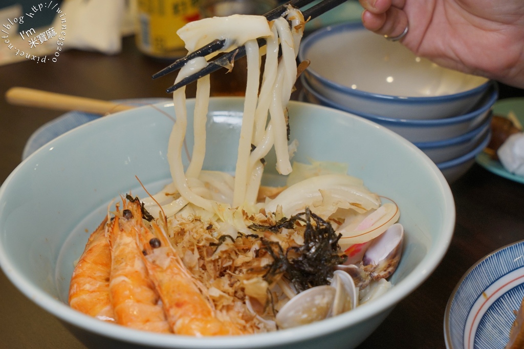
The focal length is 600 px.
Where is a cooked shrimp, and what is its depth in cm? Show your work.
Location: (180, 290)
Endpoints: (131, 203), (212, 335)
Span in the image = √((212 - 131)² + (335 - 203)²) = 155 px
Physical span ≈ 7.4 cm
Depth = focal length · physical span / span in the image = 600 · 7.4 / 155 = 28.6 cm
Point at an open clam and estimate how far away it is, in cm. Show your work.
Location: (319, 303)
Endpoints: (276, 322), (354, 287)
Span in the image = √((354 - 276)² + (322 - 287)²) = 85 px
Physical span ≈ 4.1 cm
Depth = focal length · physical span / span in the image = 600 · 4.1 / 85 = 28.9 cm
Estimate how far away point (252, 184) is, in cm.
38.5
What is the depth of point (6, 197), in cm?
30.8
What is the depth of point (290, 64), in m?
0.360
